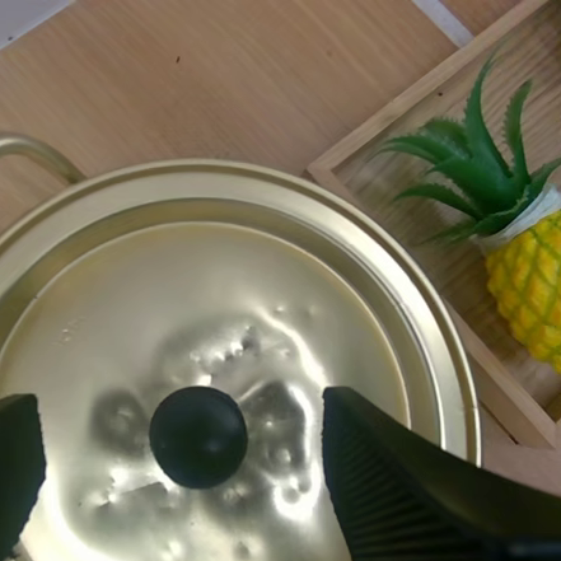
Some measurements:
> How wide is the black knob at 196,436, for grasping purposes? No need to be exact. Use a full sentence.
The physical width of the black knob at 196,436 comes out to 1 in.
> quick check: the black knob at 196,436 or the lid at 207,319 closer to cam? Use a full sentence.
In the depth comparison of the black knob at 196,436 and the lid at 207,319, the closer one is the black knob.
